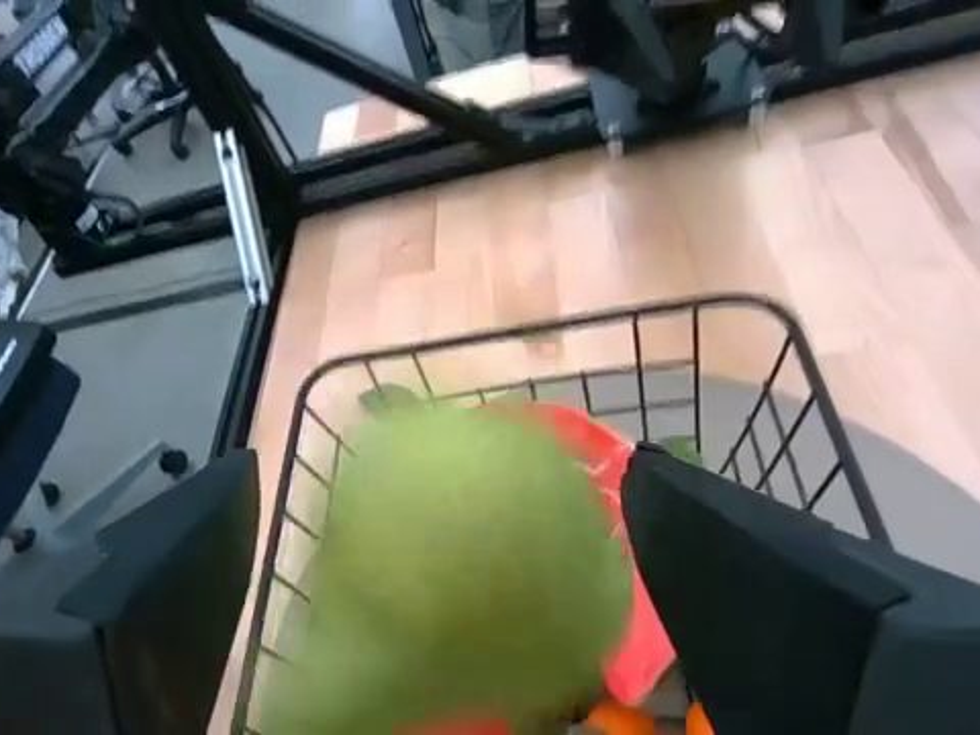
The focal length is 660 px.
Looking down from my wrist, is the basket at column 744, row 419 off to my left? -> no
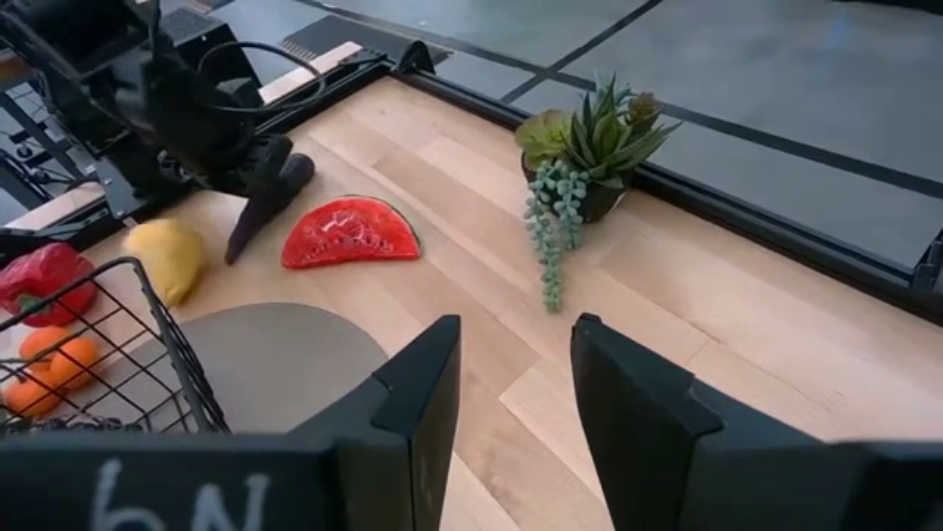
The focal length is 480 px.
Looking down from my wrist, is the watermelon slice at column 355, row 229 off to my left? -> yes
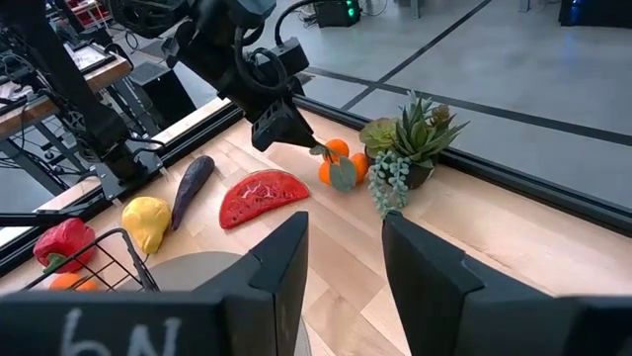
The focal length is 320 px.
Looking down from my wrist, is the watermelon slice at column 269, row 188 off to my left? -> yes
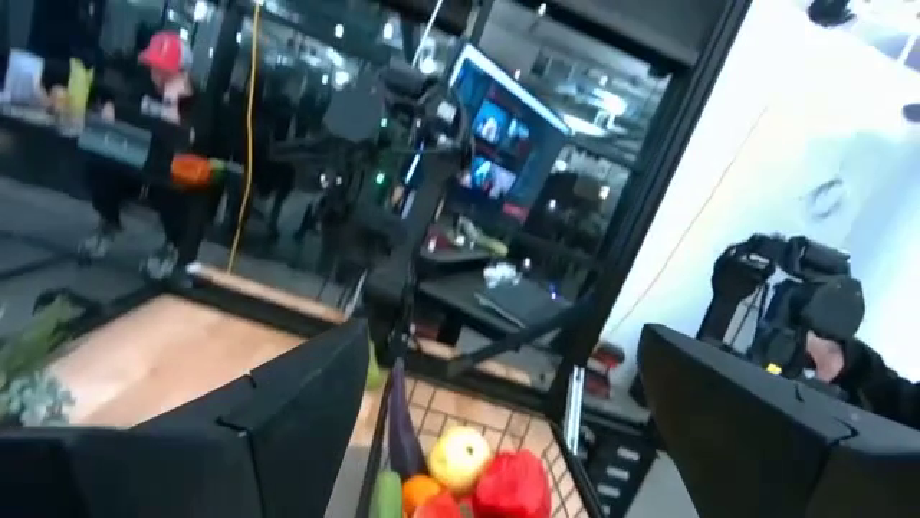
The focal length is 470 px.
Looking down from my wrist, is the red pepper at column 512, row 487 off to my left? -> no
